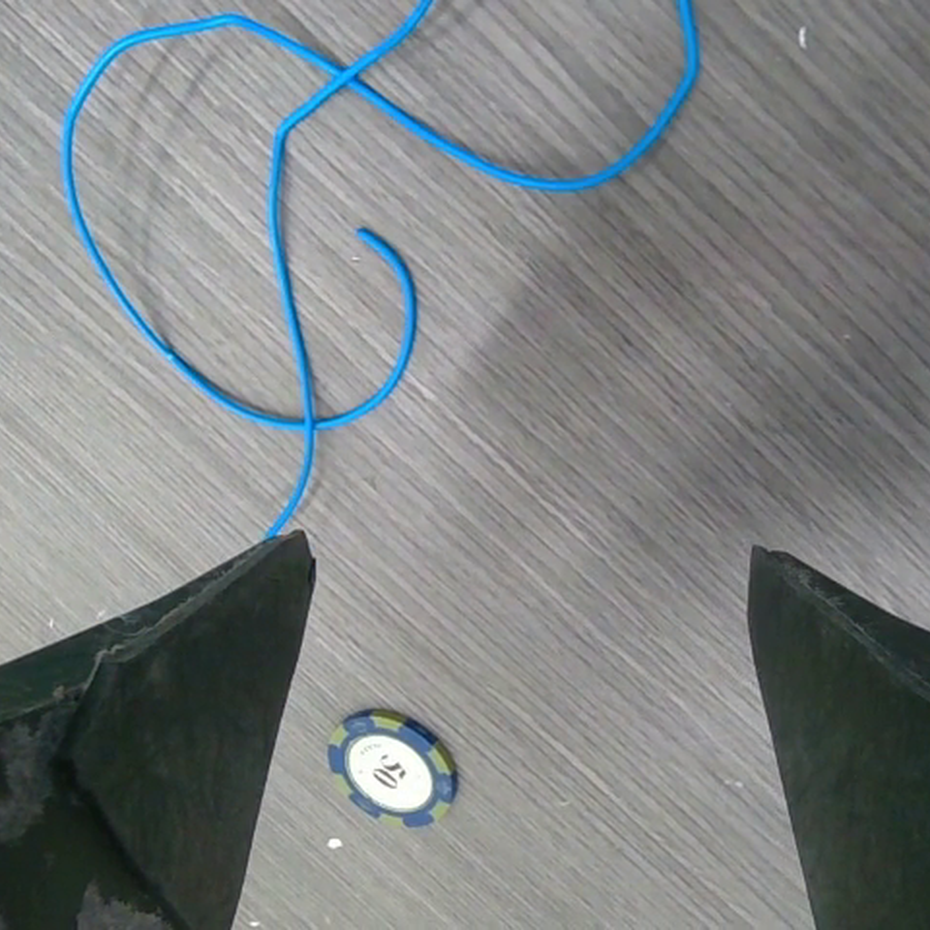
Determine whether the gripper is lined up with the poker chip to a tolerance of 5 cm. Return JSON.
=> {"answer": false}
